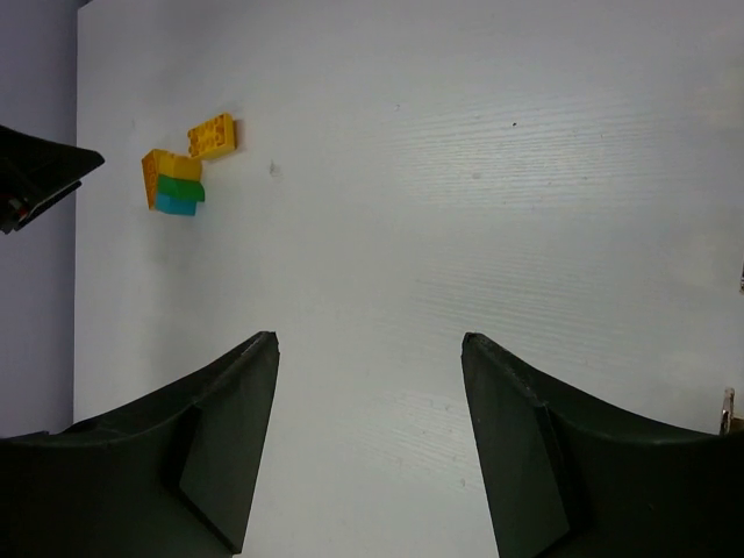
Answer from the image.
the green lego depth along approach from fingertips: 298 millimetres
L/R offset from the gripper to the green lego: left 191 millimetres
